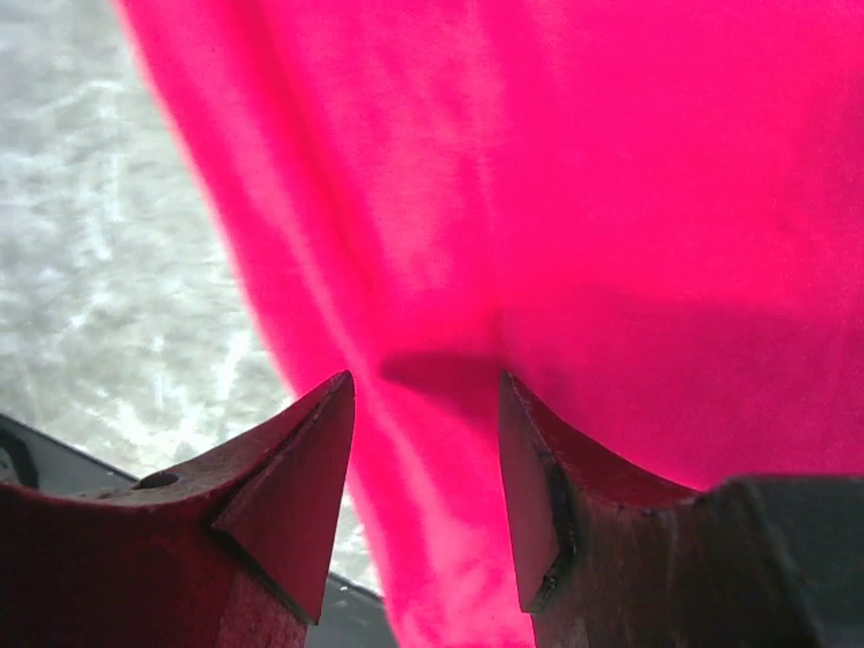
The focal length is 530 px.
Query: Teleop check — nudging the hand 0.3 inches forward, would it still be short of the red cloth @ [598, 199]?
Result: Yes.
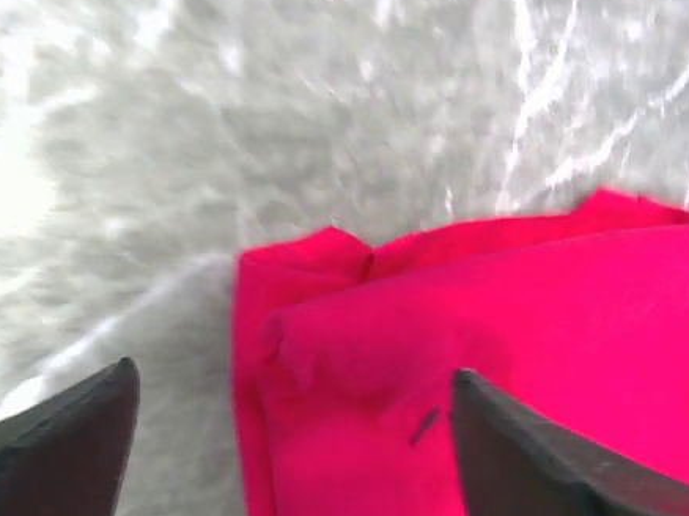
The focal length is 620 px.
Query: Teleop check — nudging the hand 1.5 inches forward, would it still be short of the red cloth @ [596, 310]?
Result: Yes.
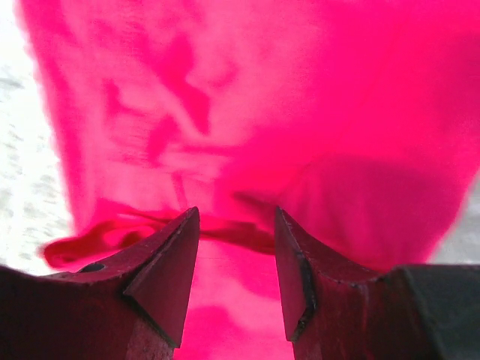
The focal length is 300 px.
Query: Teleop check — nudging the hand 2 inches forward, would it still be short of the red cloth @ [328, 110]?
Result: No.
